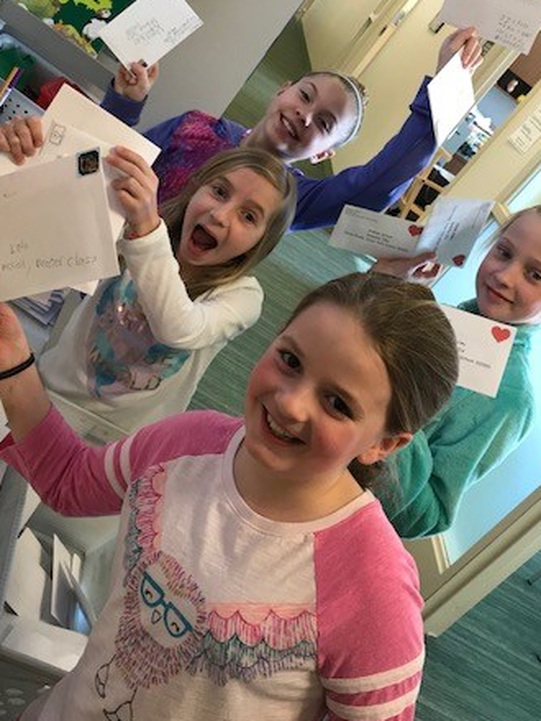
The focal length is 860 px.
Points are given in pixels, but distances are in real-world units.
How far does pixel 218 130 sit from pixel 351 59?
923cm

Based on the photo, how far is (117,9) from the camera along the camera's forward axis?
9.27 ft

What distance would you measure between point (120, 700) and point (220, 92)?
9.00ft

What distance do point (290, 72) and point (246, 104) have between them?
10.0 ft

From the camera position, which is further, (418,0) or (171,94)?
(418,0)

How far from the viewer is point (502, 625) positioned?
4.38 m

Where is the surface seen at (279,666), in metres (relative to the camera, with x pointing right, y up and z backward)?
(0.01, -0.36, -1.05)

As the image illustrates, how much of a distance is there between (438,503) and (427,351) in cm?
103

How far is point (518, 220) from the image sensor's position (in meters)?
2.08

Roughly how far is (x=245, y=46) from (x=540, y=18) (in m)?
1.59

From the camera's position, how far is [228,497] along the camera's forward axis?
3.73 ft

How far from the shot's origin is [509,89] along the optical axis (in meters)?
8.53

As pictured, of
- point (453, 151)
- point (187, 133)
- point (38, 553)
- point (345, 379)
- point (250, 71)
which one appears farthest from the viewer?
point (453, 151)

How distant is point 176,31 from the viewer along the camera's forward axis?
76.8 inches

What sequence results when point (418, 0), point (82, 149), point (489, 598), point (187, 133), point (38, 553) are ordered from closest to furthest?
point (82, 149) → point (38, 553) → point (187, 133) → point (489, 598) → point (418, 0)

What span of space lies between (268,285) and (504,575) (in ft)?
8.82

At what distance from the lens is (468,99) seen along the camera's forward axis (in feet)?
7.30

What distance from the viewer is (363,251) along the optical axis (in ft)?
6.75

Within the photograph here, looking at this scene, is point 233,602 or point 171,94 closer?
point 233,602

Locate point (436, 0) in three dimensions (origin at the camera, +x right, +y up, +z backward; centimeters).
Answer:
(172, 371, -863)

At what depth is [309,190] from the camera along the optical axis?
8.96ft

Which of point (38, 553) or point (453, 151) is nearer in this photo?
point (38, 553)

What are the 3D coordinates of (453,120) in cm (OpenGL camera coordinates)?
(47, 62, -219)
